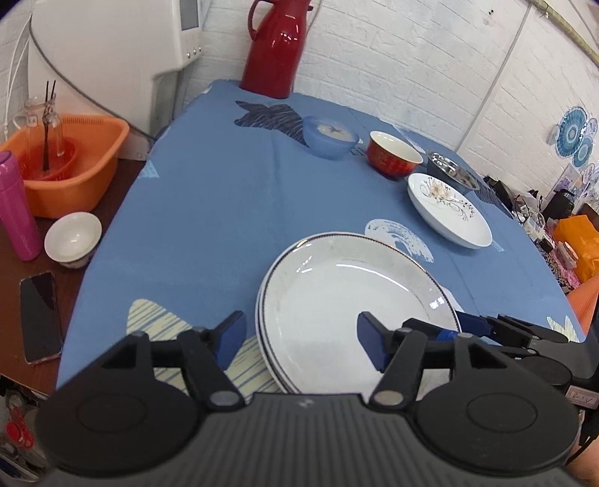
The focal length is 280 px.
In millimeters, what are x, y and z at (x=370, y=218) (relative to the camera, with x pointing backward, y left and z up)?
(-372, -83, 41)

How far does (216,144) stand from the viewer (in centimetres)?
38.3

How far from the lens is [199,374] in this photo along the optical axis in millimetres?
68

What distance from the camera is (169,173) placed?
0.993 feet

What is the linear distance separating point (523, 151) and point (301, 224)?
50.35 inches

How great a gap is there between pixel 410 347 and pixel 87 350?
0.676ft

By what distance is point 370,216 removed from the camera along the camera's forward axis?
37.4 centimetres

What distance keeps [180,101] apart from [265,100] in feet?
1.039

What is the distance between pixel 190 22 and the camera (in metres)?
0.449

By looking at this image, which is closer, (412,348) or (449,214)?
(412,348)

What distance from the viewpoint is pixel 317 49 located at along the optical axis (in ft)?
2.162

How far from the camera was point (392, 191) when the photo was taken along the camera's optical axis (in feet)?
1.493

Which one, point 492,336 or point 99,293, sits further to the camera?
point 492,336

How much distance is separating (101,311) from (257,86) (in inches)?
25.42

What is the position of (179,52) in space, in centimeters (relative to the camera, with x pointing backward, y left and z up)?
(-43.0, 26.9, 41.0)

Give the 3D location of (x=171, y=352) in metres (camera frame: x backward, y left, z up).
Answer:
(-0.084, 0.047, -0.036)

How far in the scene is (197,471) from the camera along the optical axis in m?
0.036

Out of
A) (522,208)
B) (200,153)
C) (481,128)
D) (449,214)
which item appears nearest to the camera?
(200,153)

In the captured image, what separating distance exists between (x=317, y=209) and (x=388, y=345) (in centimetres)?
25.4

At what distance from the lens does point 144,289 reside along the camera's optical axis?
19.7 cm

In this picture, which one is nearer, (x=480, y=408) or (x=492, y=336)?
(x=480, y=408)

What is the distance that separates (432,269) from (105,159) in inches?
22.12

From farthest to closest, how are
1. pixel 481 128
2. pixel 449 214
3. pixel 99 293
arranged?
pixel 481 128
pixel 449 214
pixel 99 293
